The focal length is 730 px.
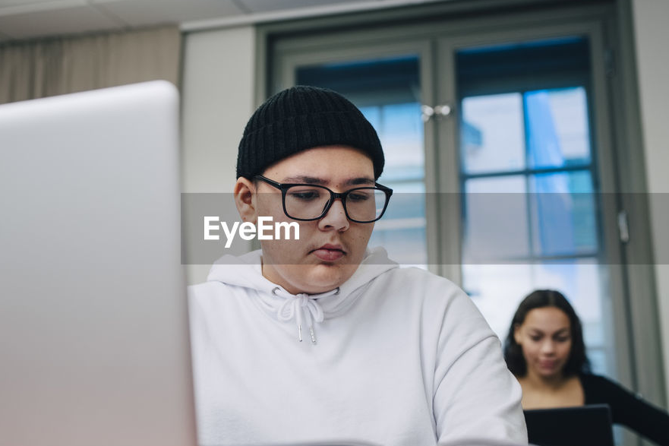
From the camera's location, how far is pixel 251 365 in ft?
3.75

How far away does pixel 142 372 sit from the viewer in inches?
20.0

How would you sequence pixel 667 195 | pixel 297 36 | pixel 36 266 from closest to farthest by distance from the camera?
1. pixel 36 266
2. pixel 667 195
3. pixel 297 36

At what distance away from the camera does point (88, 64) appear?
3.71 meters

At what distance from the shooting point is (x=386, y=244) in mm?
3328

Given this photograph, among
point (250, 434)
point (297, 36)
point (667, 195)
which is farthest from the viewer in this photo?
point (297, 36)

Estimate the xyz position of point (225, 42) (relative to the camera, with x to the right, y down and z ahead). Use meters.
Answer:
(-0.55, -0.91, 3.68)

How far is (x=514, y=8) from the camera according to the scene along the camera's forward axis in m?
3.38

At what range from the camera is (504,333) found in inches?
122

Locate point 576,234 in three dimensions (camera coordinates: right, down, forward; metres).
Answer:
(1.03, 0.05, 3.12)

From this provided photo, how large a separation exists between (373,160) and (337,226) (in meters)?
0.17

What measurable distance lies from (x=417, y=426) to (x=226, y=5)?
2.84 metres

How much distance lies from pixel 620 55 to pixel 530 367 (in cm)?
145

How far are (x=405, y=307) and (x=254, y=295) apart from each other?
0.85 ft

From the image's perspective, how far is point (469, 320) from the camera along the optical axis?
111cm

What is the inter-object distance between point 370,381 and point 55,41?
3290 millimetres

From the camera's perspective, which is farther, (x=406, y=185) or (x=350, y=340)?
(x=406, y=185)

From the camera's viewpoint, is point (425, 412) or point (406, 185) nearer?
point (425, 412)

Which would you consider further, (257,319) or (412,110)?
(412,110)

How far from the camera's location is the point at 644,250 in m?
3.02

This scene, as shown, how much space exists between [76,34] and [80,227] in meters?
3.55

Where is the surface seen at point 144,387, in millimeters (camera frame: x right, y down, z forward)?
(-132, 114, 506)

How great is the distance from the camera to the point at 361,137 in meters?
1.19
